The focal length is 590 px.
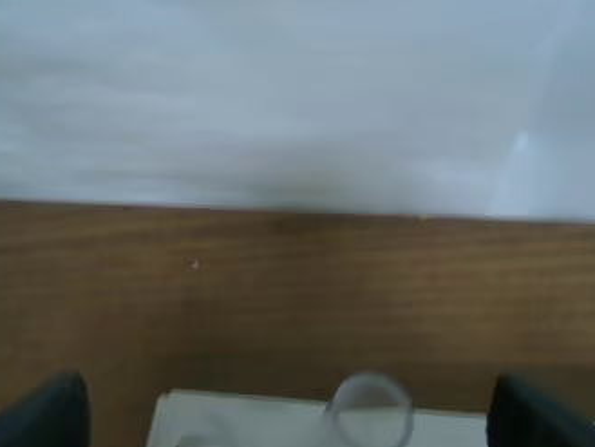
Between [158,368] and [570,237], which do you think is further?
[570,237]

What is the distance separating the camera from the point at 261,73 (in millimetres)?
252

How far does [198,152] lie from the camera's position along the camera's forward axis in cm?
29.4

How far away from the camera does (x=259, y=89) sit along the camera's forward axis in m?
0.260

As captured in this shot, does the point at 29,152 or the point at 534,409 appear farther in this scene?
the point at 29,152

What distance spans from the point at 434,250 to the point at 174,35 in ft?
0.541

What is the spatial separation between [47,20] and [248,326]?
160 mm

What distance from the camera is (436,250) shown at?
0.993ft

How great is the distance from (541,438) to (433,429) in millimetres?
50

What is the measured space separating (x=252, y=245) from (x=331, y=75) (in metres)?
0.101

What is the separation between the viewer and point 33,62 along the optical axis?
255 mm

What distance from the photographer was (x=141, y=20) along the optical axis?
9.23 inches

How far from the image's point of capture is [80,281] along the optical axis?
29.4 centimetres

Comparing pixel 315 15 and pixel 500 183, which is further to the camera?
pixel 500 183

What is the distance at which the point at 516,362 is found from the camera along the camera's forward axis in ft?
0.864

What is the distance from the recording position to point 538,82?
0.248 metres

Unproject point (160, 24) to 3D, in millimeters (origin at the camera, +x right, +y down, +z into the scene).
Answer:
(-57, -82, 236)

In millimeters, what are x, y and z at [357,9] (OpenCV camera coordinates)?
(23, -84, 226)

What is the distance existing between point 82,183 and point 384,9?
0.615 feet

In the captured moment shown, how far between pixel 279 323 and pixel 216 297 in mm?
34

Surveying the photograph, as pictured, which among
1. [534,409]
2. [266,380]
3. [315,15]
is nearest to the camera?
[534,409]

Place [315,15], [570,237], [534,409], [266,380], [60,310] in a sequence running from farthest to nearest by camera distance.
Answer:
[570,237] > [60,310] > [266,380] > [315,15] > [534,409]

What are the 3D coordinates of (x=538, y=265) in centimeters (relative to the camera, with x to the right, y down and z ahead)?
(12.0, 2.1, 29.7)
